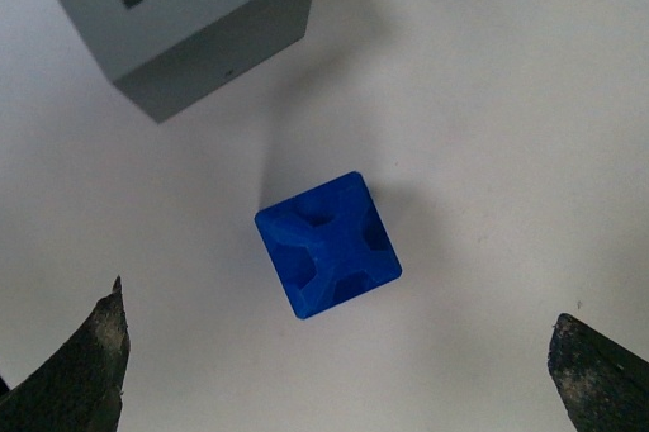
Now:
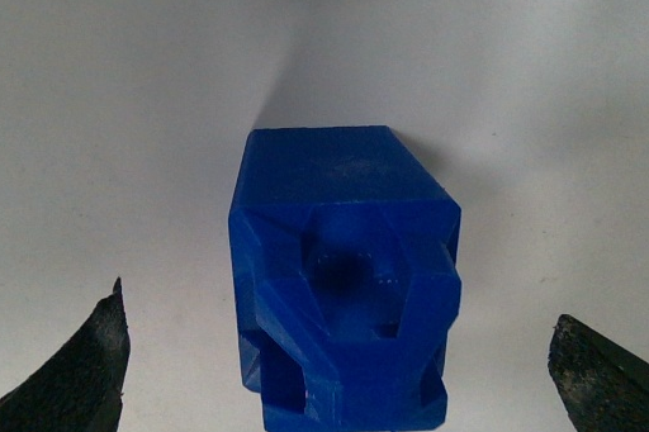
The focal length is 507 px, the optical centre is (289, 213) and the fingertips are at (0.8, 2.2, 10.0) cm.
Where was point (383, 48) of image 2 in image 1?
[312, 144]
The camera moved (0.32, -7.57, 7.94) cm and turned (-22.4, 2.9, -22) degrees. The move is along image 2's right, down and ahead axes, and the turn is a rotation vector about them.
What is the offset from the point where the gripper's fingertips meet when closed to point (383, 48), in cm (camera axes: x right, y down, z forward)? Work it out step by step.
In image 1: (312, 144)
Lens distortion: small
Corrected for the turn = (312, 144) rotated by (22.4, -2.9, 22) degrees = (357, -64)
Shift in y = -64 - 48 = -112 px
Pixels from centre = -64 - 213 = -277 px
Depth = (focal length × move down - pixels from centre × move ahead) / shift = (507 × (-7.57) - (-277) × 7.94) / (-112) = (-3837.99 - (-2199.38)) / (-112) = -1638.61 / (-112) = 14.6 cm
Right of the camera = (x - centre x) × depth / focal length = (383 - 289) × 14.6 / 507 = 2.7 cm
Down from the camera = (y - centre y) × depth / focal length = (48 - 213) × 14.6 / 507 = -4.8 cm
From the fingertips = (right, down, depth) - fingertips = (2.7, -4.8, 14.6) - (0.8, 2.2, 10.0) = (1.9, -7.0, 4.6) cm
Is that point where the fingertips would close? no
